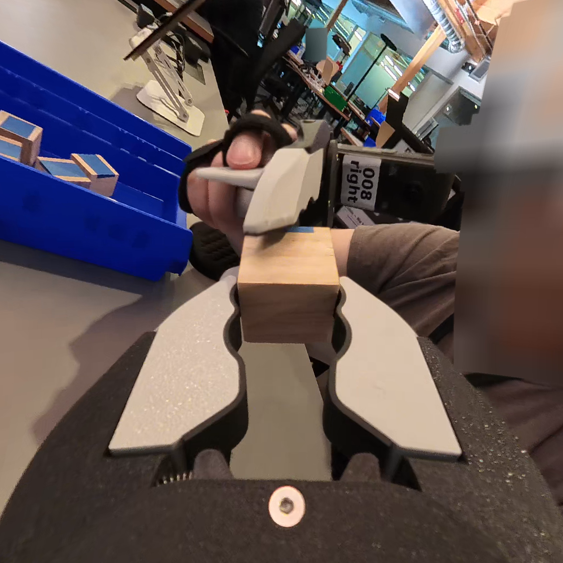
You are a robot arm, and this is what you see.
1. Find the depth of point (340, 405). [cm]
About 7 centimetres.
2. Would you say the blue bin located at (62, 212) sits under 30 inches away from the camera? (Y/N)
Y
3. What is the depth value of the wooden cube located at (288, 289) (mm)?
112 millimetres, roughly.
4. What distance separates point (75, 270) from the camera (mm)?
335 millimetres.
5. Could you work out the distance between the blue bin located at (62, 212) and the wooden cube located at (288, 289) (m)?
It's about 0.28 metres.
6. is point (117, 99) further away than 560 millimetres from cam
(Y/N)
Y
